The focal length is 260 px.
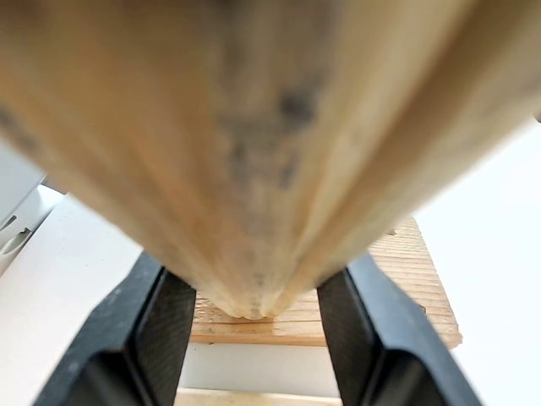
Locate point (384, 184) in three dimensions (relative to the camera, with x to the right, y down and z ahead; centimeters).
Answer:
(2.2, -0.6, 4.7)

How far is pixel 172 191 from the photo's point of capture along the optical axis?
4.7 centimetres

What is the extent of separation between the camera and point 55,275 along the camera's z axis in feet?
0.67

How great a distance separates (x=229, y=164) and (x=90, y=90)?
0.02 meters

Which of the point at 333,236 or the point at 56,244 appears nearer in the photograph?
the point at 333,236

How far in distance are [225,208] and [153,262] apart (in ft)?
0.11

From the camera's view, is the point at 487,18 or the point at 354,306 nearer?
the point at 487,18

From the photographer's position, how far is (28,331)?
0.18 meters

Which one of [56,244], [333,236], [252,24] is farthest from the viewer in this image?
[56,244]

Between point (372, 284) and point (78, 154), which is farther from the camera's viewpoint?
point (372, 284)

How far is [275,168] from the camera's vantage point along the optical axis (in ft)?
0.14

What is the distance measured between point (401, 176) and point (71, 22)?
5.2cm

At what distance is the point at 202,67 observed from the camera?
33mm

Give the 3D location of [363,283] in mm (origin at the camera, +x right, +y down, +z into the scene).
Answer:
(25, 17, 64)

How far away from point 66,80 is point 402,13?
43 mm

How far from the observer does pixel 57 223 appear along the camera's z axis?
8.99 inches

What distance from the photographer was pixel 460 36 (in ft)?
0.10

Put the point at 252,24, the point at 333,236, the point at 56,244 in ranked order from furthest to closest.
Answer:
the point at 56,244 > the point at 333,236 > the point at 252,24

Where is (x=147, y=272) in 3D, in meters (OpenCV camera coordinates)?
(-0.031, 0.014, 0.067)

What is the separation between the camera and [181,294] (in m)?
0.07

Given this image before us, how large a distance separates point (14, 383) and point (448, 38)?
0.26 metres

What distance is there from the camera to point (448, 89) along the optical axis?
0.04 metres

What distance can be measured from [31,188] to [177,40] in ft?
0.81
